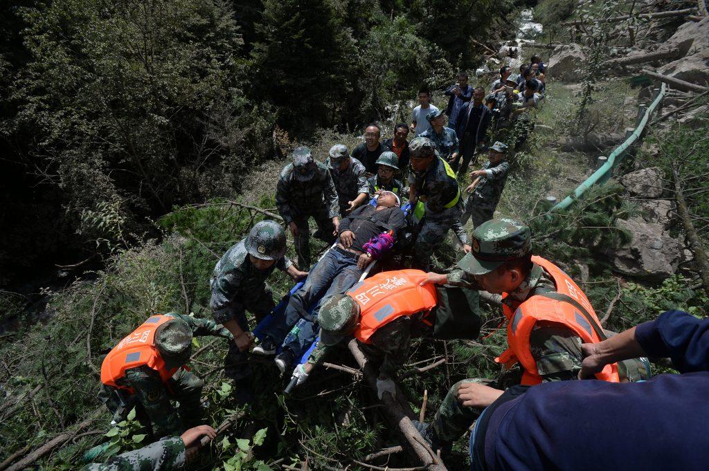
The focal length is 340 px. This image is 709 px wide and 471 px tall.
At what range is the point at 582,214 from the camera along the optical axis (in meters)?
4.79

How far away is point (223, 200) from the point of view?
6.30 metres

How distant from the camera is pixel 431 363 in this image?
3578 millimetres

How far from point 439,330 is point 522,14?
63.7 feet

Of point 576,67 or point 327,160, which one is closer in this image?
point 327,160

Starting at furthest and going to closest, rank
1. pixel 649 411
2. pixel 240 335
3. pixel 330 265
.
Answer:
pixel 330 265
pixel 240 335
pixel 649 411

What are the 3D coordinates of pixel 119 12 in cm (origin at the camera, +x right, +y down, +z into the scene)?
(-628, -598, 913)

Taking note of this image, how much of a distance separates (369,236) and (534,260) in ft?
5.99

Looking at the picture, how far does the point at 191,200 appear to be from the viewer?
10906 mm

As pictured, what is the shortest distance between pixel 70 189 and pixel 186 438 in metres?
9.81

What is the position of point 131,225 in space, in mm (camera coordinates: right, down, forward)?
(-6224, -290, 9555)

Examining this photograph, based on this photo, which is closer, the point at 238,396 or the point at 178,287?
the point at 238,396

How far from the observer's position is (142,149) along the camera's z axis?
393 inches

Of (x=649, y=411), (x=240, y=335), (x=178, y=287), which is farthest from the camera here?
(x=178, y=287)

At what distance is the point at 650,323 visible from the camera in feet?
5.38

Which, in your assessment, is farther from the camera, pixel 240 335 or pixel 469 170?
pixel 469 170

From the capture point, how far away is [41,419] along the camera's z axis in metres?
3.49

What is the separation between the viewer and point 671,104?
7.66 meters

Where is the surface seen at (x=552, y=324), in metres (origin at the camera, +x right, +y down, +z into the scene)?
(1.10, 0.50, 1.90)

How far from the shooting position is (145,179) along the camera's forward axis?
408 inches

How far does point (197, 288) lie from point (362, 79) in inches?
454

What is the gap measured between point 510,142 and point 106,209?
28.8 ft

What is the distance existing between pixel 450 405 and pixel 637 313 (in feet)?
8.72
